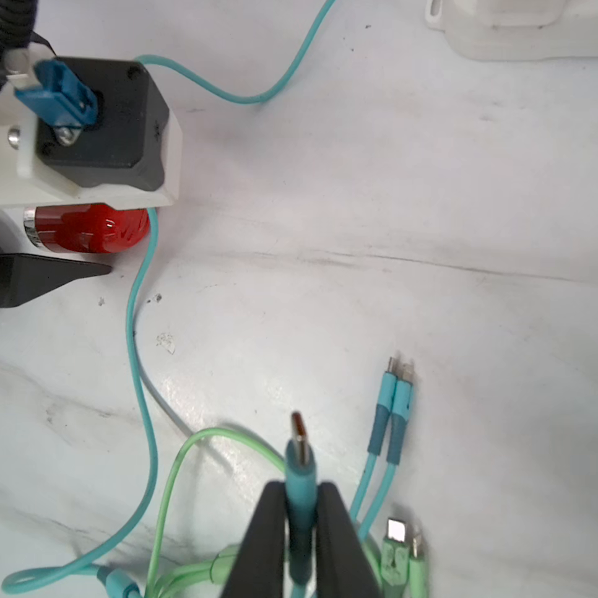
Horizontally, the shaver @ (88, 229) is offset from the gripper to the left.
Ignoring sideways offset, the shaver @ (88, 229) is ahead of the fingertips along the tool axis by 14 cm.
